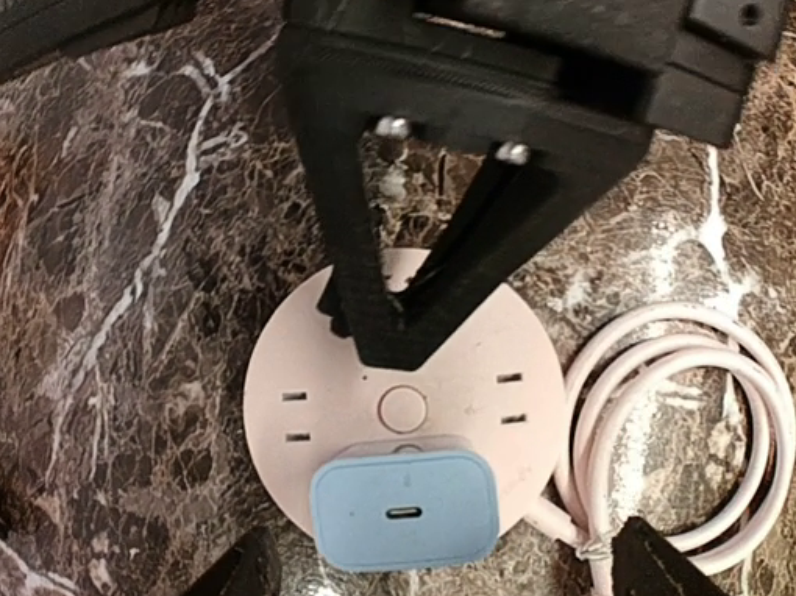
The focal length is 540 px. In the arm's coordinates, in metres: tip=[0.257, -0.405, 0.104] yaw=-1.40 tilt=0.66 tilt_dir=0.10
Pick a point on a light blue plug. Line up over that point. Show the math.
Light blue plug: pixel (395, 512)
Where the gripper would land: (444, 530)
Offset right in the picture ≈ -0.010 m
Offset up in the picture ≈ 0.005 m
Picture right, in the arm's axes = (cos(yaw), sin(yaw)) = (cos(-1.40), sin(-1.40)) = (0.170, -0.985)
Picture up, in the arm's axes = (-sin(yaw), cos(yaw)) = (0.985, 0.170)
Move = offset right * picture right + offset up * picture up = -0.010 * (0.170, -0.985) + 0.005 * (0.985, 0.170) = (0.003, 0.011) m
Target = tip + move = (0.257, -0.405) + (0.003, 0.011) = (0.260, -0.394) m
Length of the move = sqrt(0.003^2 + 0.011^2) = 0.011 m
Lined up already (within 0.02 m)? 0.011 < 0.02, so yes
